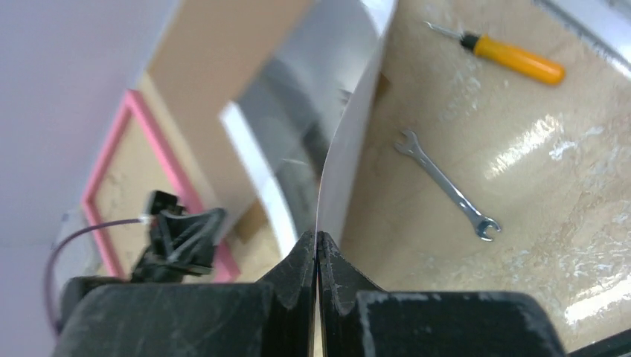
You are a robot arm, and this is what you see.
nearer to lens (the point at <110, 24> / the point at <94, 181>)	the point at <110, 24>
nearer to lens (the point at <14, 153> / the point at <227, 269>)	the point at <227, 269>
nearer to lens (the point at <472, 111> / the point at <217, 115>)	the point at <472, 111>
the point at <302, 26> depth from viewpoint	40.4 centimeters
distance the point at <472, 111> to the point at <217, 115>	36.4 centimeters
